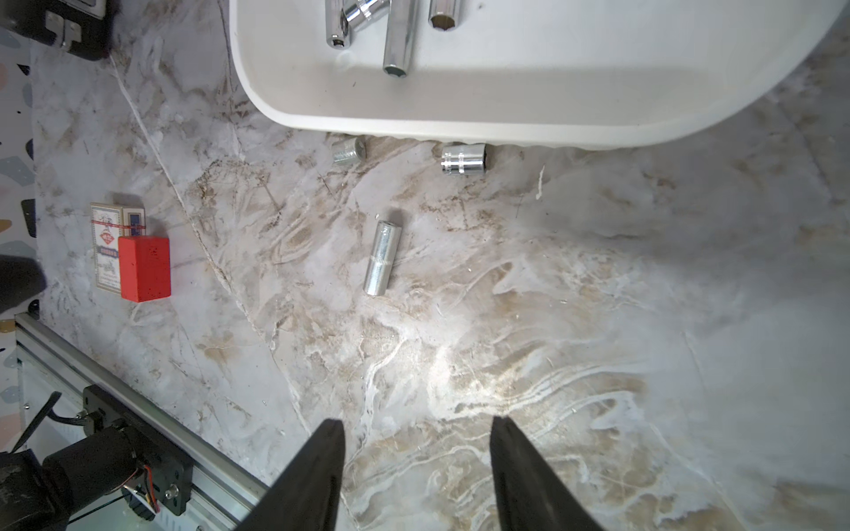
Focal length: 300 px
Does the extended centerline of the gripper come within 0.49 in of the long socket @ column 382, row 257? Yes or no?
No
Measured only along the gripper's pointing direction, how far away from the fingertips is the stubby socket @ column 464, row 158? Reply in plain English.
Depth-wise, along the approach, the stubby socket @ column 464, row 158 lies in front of the fingers by 12.4 cm.
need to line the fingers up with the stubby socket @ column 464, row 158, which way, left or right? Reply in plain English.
To center on the stubby socket @ column 464, row 158, the arm must translate right.
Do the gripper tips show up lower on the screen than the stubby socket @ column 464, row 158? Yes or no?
Yes.
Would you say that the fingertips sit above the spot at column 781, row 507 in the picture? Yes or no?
Yes.
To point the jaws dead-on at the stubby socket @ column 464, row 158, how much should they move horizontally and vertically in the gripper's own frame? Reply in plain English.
The alignment correction needed for the stubby socket @ column 464, row 158 in the gripper's own frame is 2.6 cm to the right and 6.1 cm up.
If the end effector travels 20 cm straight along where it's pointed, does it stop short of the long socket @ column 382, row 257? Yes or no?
No
